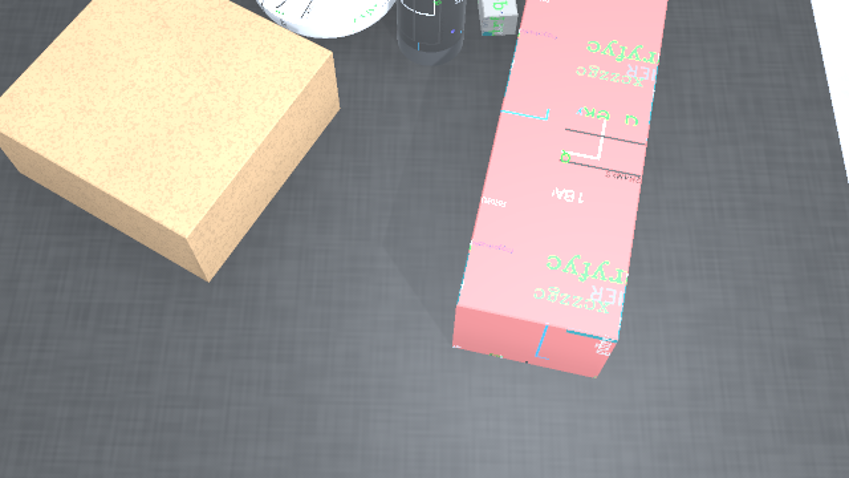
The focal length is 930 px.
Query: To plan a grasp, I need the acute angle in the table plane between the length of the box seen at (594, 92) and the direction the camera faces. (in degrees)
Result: 12
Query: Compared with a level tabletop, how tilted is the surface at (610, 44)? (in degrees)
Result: 0
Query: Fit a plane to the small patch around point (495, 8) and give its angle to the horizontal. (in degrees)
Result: 2
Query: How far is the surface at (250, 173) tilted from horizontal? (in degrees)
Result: 90
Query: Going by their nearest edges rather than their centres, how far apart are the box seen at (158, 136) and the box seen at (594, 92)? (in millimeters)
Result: 106
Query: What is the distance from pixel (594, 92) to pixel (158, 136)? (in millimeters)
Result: 251
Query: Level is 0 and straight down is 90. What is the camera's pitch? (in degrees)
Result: 64
